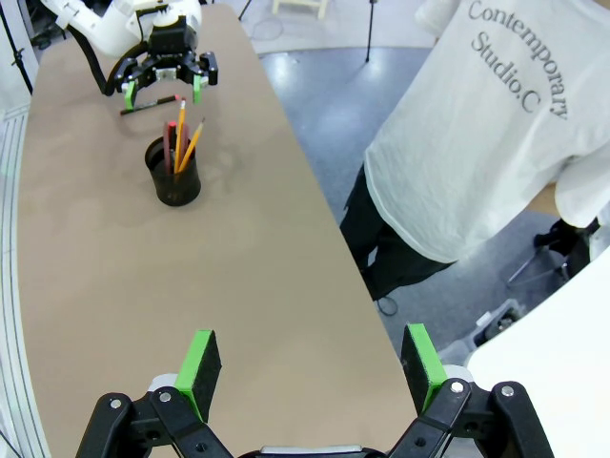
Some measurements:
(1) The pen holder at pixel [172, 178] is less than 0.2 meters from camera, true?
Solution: no
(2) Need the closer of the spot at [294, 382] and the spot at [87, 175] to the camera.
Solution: the spot at [294, 382]
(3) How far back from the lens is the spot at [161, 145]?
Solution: 0.523 meters
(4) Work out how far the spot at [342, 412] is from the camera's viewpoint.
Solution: 0.480 meters
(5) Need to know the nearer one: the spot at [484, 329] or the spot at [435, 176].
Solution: the spot at [435, 176]
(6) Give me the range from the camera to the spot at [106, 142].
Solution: 0.608 meters
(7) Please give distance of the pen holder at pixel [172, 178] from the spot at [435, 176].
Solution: 0.445 meters
